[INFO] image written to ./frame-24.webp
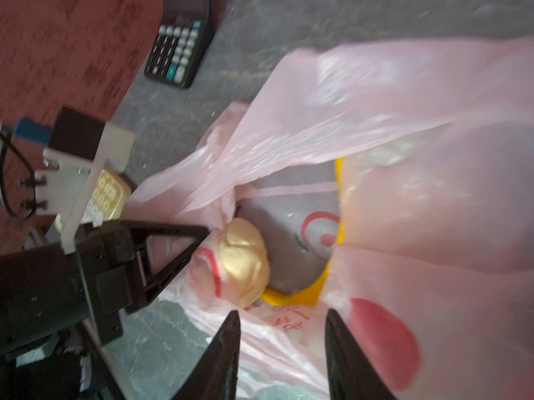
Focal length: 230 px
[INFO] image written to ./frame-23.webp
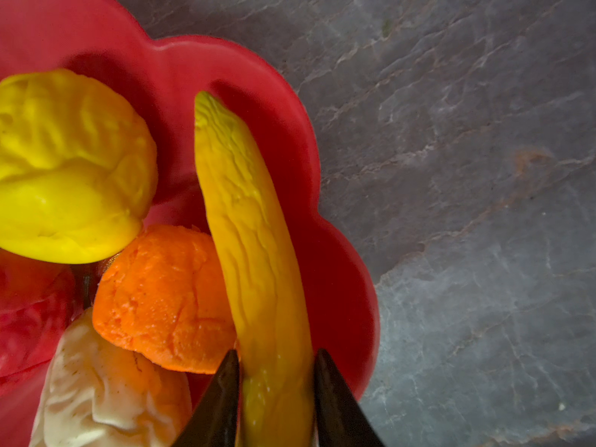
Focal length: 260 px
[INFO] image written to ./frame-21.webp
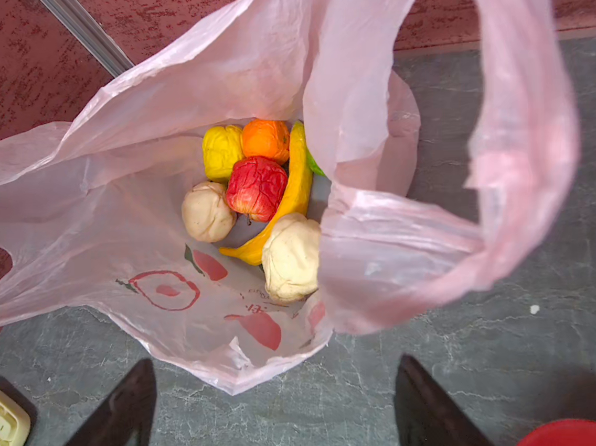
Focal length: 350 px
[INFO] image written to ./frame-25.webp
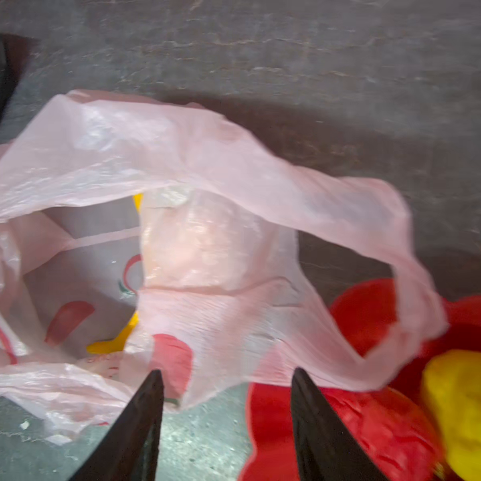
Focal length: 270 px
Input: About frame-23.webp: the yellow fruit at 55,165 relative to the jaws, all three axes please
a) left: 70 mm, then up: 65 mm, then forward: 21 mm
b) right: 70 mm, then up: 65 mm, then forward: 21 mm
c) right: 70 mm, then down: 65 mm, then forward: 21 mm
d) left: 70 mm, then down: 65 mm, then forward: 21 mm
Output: a) left: 70 mm, then up: 65 mm, then forward: 21 mm
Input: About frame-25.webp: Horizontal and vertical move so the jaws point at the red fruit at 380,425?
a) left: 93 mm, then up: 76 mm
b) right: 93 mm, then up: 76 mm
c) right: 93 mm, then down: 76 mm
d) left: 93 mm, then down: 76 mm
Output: c) right: 93 mm, then down: 76 mm
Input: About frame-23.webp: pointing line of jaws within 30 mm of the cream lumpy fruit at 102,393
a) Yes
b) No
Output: b) No
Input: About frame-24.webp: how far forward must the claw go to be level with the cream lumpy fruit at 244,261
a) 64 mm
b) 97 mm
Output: b) 97 mm
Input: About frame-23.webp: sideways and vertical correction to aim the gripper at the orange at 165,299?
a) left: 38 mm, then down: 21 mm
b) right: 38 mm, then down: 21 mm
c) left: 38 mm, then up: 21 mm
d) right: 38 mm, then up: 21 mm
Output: c) left: 38 mm, then up: 21 mm
